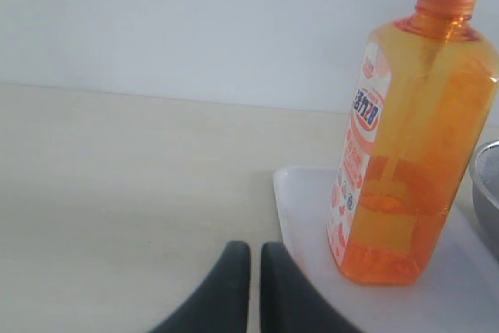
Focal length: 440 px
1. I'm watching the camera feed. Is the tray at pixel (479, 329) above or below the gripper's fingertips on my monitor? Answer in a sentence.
The tray at pixel (479, 329) appears below the gripper's fingertips in the picture.
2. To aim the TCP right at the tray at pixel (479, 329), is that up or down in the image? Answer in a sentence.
To line up on the tray at pixel (479, 329), the camera view shows the gripper should go down.
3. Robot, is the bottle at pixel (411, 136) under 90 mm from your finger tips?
No
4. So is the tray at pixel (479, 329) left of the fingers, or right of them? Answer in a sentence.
From the hand's current position, the tray at pixel (479, 329) is to the right.
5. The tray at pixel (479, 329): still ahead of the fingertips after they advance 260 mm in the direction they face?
No
